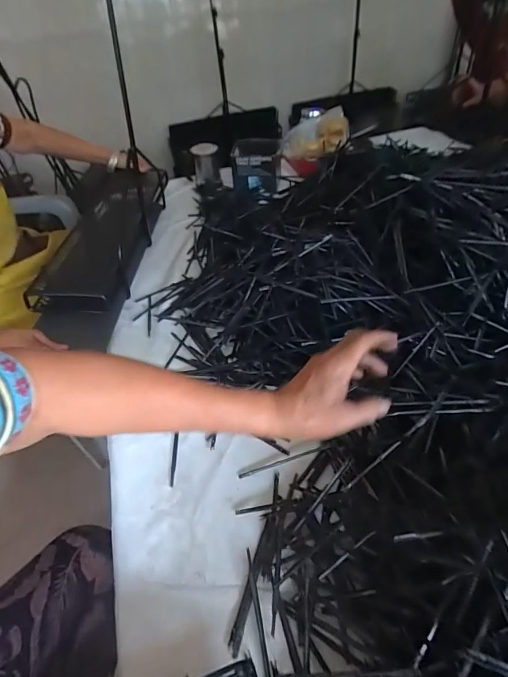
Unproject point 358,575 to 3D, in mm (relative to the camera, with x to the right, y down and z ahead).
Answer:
(111, 253, 411)

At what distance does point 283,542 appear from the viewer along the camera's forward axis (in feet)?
1.463

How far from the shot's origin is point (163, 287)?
2.783 ft

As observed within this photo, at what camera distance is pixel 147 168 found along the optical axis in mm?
1115

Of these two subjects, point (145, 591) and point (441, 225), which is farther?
point (441, 225)

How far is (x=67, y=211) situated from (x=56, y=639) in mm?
1024

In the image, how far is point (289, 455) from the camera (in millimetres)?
529

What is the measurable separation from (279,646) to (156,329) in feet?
1.735

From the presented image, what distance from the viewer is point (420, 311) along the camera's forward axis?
628mm

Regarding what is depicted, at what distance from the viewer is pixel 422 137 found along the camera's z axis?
141.5cm

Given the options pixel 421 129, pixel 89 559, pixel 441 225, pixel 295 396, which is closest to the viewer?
pixel 295 396

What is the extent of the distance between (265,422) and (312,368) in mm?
70

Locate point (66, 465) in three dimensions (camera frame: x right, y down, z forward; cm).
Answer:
(-55.0, 37.2, 112.9)

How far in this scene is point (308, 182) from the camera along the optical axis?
40.93 inches

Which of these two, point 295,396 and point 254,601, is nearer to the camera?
point 295,396

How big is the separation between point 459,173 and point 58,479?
122.5cm

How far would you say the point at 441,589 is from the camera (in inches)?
13.03

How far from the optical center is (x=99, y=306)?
2.328 ft

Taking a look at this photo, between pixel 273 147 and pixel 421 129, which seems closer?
pixel 273 147

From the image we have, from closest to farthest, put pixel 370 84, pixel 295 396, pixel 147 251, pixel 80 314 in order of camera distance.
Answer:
pixel 295 396 < pixel 80 314 < pixel 147 251 < pixel 370 84

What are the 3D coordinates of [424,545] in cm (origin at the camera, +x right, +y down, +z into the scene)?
(15.3, 18.5, 34.4)

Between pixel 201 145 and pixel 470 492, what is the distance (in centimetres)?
118.5

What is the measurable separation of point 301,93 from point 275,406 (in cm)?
240.7
